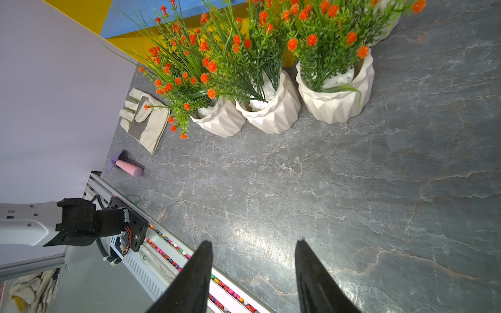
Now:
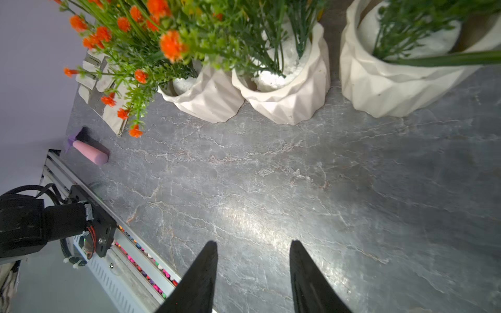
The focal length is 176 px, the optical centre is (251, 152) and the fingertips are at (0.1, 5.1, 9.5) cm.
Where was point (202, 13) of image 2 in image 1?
[219, 77]
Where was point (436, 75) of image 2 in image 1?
[339, 96]
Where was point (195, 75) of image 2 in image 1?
[212, 105]
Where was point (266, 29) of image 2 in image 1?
[252, 80]
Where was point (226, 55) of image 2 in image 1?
[231, 94]
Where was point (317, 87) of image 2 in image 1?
[288, 107]
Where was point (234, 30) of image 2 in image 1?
[235, 82]
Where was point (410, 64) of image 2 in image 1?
[325, 91]
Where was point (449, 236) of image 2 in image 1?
[379, 195]
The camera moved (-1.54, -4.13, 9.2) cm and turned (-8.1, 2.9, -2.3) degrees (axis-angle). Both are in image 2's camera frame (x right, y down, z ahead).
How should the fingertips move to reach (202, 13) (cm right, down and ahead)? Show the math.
Same point in image 1: (219, 77)
Lens distortion: small, but non-square pixels can throw off triangulation
Estimated depth ≈ 7.6 cm
Right of the camera ≈ -2.1 cm
Down from the camera ≈ -5.6 cm
Offset = (right, down, depth) - fingertips = (-2.1, -5.6, 7.6) - (0.1, 5.1, 9.5) = (-2.2, -10.7, -1.9) cm
Is that point where the fingertips would close? no
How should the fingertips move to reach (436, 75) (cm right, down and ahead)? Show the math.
Same point in image 1: (339, 96)
Lens distortion: small
Corrected for the turn = (339, 96) rotated by (8.1, -2.9, 2.3) degrees = (335, 73)
Disparity in x = 335 - 436 = -101 px
Pixels from centre = 335 - 251 = 84 px
Depth = (focal length * move right - pixels from centre * move ahead) / disparity = (176 * (-1.54) - 84 * 9.2) / (-101) = (-271.04 - 772.8) / (-101) = -1043.84 / (-101) = 10.3 cm
Right of the camera ≈ 10.8 cm
Down from the camera ≈ -4.2 cm
Offset = (right, down, depth) - fingertips = (10.8, -4.2, 10.3) - (0.1, 5.1, 9.5) = (10.7, -9.3, 0.8) cm
Is that point where the fingertips would close? no
